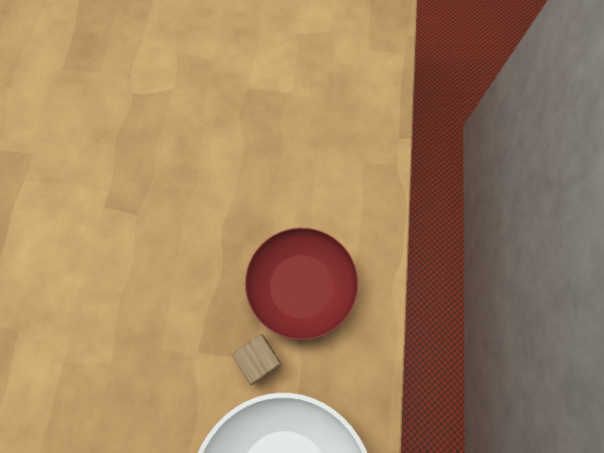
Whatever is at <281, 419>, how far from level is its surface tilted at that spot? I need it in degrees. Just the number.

45

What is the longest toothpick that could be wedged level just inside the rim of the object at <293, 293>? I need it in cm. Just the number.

12

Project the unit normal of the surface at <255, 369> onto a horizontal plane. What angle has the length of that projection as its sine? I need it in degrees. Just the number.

0

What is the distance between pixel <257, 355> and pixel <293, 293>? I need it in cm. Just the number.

8

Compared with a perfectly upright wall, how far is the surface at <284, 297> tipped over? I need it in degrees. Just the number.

90

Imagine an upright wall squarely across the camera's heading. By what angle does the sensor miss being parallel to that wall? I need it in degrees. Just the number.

72

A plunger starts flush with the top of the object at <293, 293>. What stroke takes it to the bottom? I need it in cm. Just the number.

3

